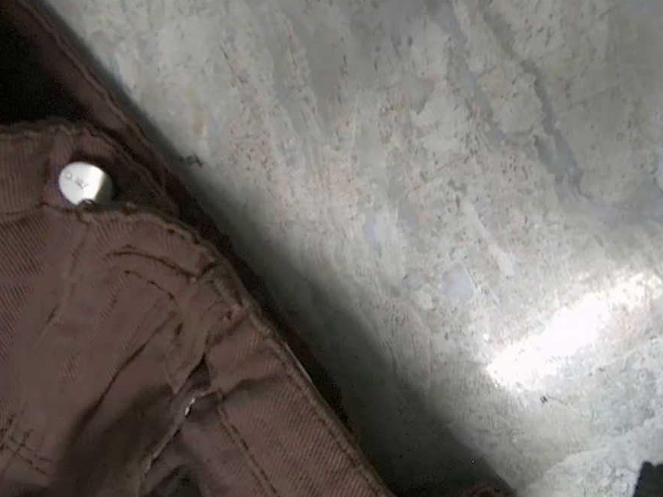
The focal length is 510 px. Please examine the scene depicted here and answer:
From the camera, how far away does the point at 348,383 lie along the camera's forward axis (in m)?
0.188

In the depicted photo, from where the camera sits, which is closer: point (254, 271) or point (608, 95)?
point (608, 95)

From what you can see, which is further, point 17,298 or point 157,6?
point 17,298

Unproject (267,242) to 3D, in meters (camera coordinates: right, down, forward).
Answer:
(-0.020, -0.002, 0.180)

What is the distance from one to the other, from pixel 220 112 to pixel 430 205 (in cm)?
7.3

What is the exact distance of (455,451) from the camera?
17.8 centimetres

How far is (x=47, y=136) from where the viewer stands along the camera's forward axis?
6.82 inches

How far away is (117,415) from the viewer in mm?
209

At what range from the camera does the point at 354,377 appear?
0.610 ft

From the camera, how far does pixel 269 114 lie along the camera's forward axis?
16.1 cm

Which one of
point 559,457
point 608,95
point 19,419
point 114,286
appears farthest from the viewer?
point 19,419

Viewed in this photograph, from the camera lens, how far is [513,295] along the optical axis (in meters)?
0.147

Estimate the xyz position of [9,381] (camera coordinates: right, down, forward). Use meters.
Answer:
(-0.122, 0.047, 0.228)

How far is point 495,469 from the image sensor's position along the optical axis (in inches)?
6.85

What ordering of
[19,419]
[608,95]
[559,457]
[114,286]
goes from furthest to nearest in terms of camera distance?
1. [19,419]
2. [114,286]
3. [559,457]
4. [608,95]

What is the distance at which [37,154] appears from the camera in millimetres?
174

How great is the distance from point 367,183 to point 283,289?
0.051 metres

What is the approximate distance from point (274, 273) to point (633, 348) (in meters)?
0.116

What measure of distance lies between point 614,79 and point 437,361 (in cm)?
9.7

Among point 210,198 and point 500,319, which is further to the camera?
point 210,198

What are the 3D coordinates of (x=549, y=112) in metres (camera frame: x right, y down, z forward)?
(0.057, -0.033, 0.124)

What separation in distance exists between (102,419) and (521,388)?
6.15 inches

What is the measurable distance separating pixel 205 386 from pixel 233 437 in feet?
0.057
